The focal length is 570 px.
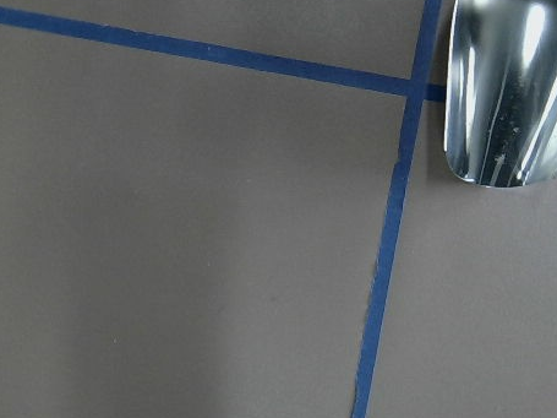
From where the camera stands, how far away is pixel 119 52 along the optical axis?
13.30 inches

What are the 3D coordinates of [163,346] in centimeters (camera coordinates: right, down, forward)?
(-6.9, 8.3, 34.2)

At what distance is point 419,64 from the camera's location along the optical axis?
33.9 centimetres

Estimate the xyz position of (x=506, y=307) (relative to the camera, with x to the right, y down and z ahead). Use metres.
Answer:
(0.139, 0.060, 0.342)

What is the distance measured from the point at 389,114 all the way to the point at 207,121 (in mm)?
109

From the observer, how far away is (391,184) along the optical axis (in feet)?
1.117

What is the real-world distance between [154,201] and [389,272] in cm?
14.8

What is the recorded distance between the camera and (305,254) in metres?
0.341

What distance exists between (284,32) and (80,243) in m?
0.175

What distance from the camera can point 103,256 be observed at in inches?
13.39

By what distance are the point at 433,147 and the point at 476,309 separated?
4.01 inches

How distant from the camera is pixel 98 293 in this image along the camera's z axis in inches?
13.41

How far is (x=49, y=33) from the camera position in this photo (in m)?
0.337

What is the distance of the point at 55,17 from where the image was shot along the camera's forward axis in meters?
0.337
